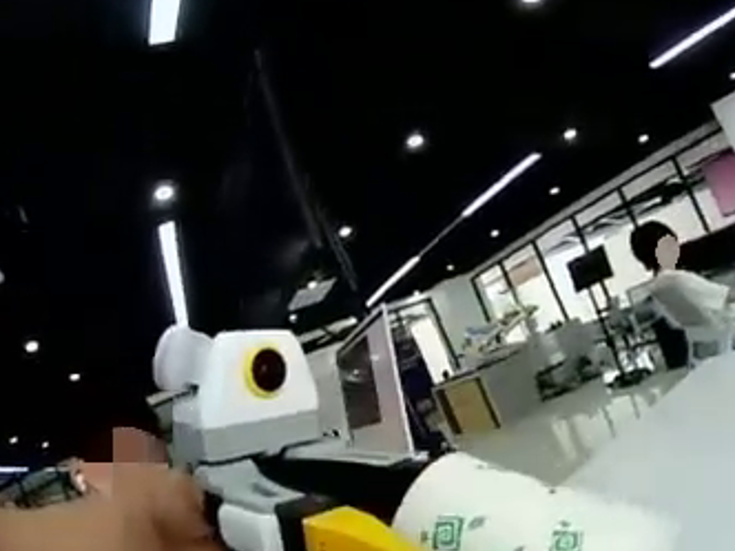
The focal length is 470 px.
Estimate the distance between the camera and the spot at pixel column 193, row 437. Answer in millimeters.
Roughly 220 mm.
For the spot at pixel column 370, row 547 and the spot at pixel column 623, row 547, which is farther from the camera?
The more distant is the spot at pixel column 370, row 547.
how far apart the spot at pixel column 370, row 547 and the spot at pixel column 512, row 383
Answer in millimeters.
Somewhere around 5102 mm.
Is the spot at pixel column 512, row 383 set back farther from the camera than the spot at pixel column 649, row 463?
Yes
i need the depth for the spot at pixel column 417, row 377
Answer in millimeters.
About 5488 mm from the camera.
What's the camera's distance to the spot at pixel column 204, row 27 in millimeters?
Roughly 2036 mm.
Let me check the distance from the spot at pixel column 623, row 547 to the spot at pixel column 649, row 463. Answer in millimeters.
approx 639 mm
The spot at pixel column 417, row 377 from the spot at pixel column 204, row 27, distance in millimeters?
It comes to 4500 mm.
